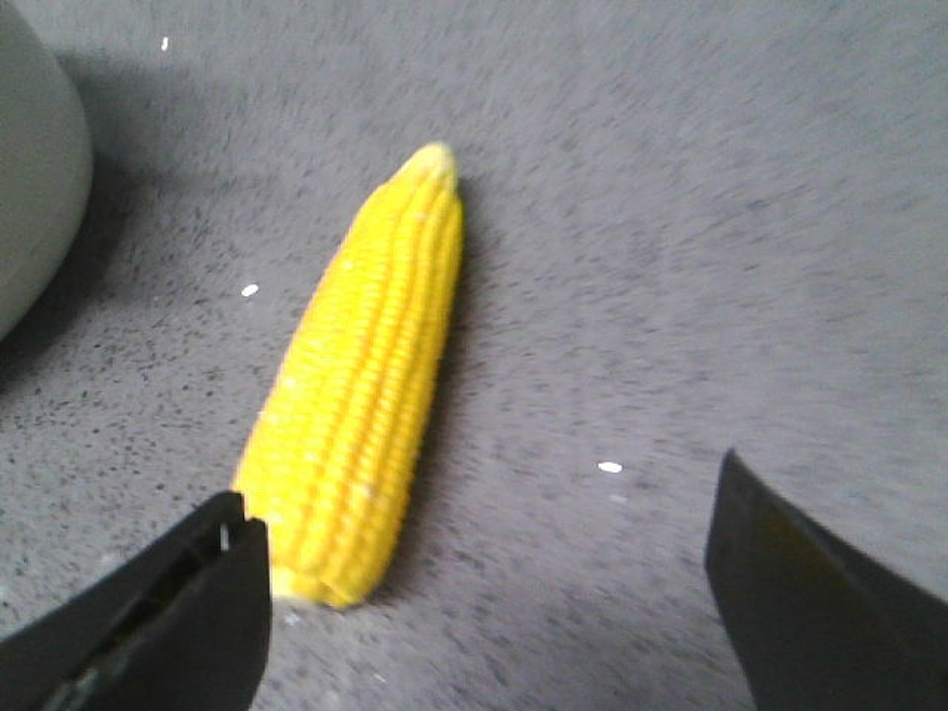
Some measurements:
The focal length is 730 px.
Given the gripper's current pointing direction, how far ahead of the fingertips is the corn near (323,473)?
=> Approximately 8.4 cm.
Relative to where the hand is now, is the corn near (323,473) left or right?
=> Easy: left.
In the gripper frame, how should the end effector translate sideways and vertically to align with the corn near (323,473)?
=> Go 4.5 cm to the left and 3.8 cm down.
